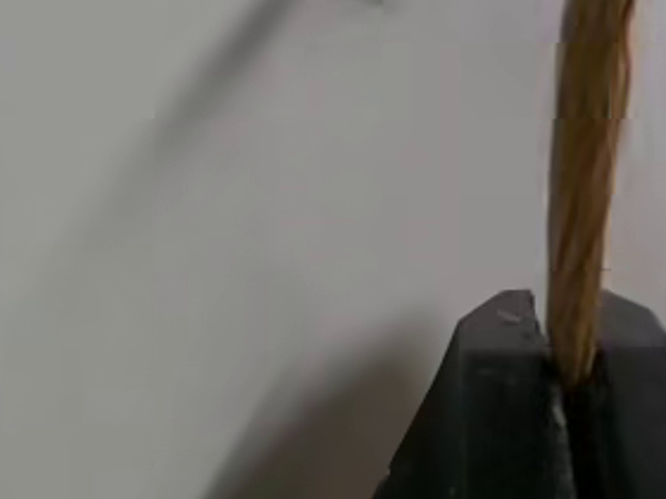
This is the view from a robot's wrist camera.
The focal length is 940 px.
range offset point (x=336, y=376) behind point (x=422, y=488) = 3.3 cm
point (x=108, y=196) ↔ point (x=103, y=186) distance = 0.1 cm
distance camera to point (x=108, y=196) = 8.5 cm
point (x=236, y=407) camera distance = 9.1 cm
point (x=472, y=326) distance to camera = 7.9 cm
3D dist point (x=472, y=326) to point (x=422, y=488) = 1.7 cm
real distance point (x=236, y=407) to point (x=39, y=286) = 2.2 cm
